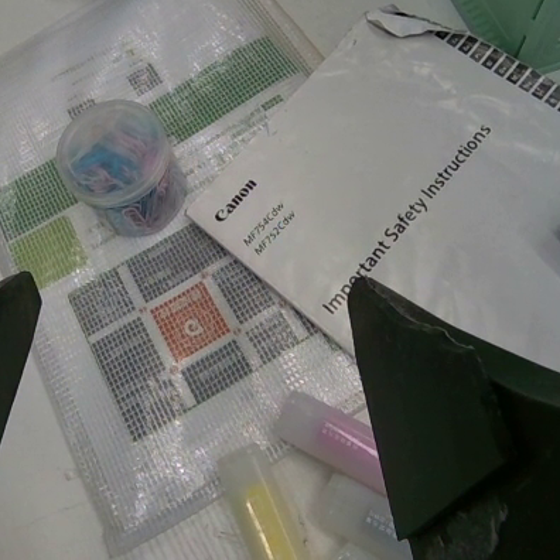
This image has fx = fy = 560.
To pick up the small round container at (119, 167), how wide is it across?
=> roughly 5.7 centimetres
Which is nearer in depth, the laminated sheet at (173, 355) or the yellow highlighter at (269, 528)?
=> That's the yellow highlighter.
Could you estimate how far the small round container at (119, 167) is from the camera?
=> Roughly 28.9 centimetres.
